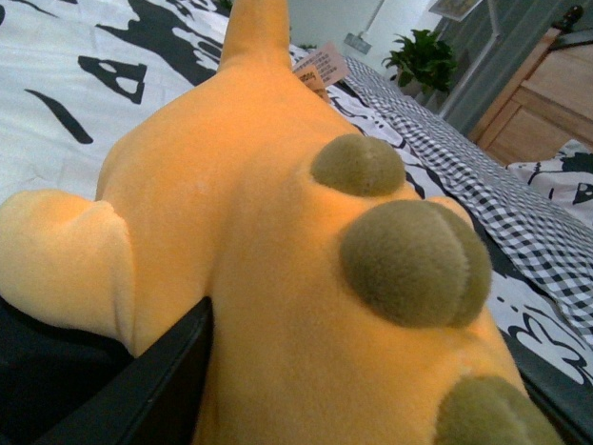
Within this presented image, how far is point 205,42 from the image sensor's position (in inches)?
24.44

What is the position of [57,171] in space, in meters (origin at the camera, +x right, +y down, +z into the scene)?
(-0.131, -0.028, 0.207)

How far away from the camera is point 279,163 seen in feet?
0.31

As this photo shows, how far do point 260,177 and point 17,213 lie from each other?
8.0 cm

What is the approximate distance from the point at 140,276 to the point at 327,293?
6.4cm

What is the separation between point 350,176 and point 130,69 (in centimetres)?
35.9

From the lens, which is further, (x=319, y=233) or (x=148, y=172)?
(x=148, y=172)

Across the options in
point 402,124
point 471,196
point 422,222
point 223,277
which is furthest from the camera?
point 402,124

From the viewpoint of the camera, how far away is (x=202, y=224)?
0.338 feet

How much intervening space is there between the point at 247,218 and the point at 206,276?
21 millimetres

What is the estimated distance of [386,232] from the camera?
0.200ft

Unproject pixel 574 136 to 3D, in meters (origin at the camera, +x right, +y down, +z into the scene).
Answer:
(0.997, -0.307, 1.349)

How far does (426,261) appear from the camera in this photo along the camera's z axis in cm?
5.8

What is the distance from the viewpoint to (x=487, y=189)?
0.62m

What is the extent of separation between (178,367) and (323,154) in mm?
50

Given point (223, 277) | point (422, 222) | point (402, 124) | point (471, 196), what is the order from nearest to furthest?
1. point (422, 222)
2. point (223, 277)
3. point (471, 196)
4. point (402, 124)

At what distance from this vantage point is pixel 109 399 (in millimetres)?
64

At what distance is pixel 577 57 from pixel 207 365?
1852 mm

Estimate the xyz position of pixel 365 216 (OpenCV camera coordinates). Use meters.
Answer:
(0.012, -0.001, 0.065)

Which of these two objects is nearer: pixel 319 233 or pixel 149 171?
pixel 319 233

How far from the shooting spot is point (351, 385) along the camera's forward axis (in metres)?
0.06

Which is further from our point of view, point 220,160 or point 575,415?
point 220,160

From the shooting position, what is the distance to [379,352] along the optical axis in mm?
60
